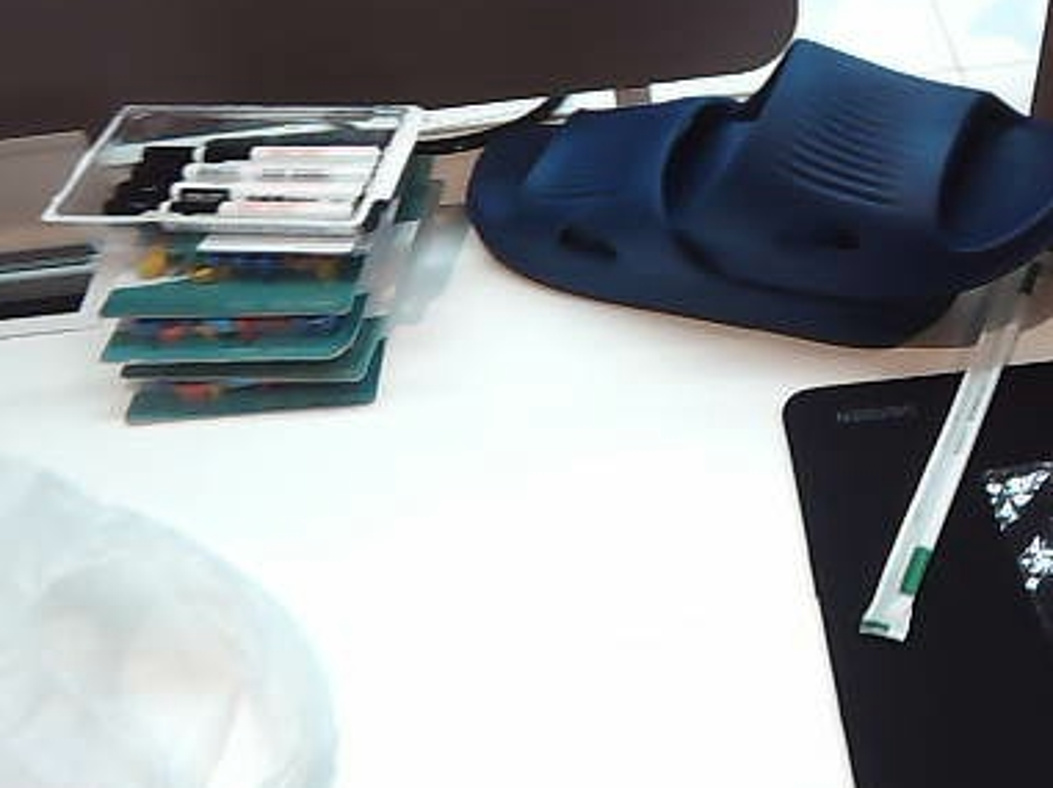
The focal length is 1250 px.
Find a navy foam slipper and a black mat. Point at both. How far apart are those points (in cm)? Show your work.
Navy foam slipper: at (794, 186), depth: about 57.0 cm
Black mat: at (990, 720), depth: about 47.3 cm
Offset across the image: about 23.1 cm
Depth offset = 57.0 - 47.3 = 9.7 cm
Total distance = sqrt(offset across the image^2 + depth offset^2) = sqrt(23.1^2 + 9.7^2) = 25.1 cm
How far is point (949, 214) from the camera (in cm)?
56.8
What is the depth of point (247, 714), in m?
0.52
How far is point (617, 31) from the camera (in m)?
0.73
